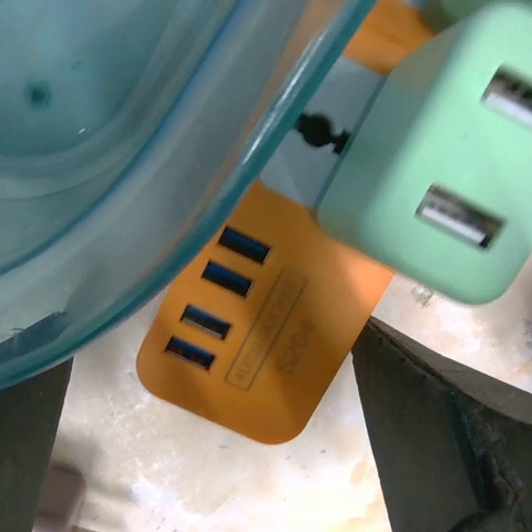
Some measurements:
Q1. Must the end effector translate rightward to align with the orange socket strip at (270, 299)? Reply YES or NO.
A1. YES.

